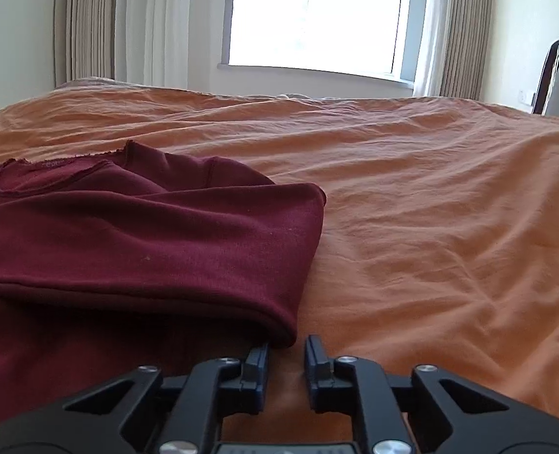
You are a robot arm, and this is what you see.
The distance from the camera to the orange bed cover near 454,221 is 285 mm.
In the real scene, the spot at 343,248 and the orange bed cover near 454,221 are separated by 111 mm, point to point.
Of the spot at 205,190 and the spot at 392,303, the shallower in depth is the spot at 392,303.
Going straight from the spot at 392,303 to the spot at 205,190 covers 150 mm.
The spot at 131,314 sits 166 mm from the camera.
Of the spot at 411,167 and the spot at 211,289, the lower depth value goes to the spot at 211,289.
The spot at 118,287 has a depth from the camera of 155 mm.
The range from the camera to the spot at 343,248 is 253 mm.
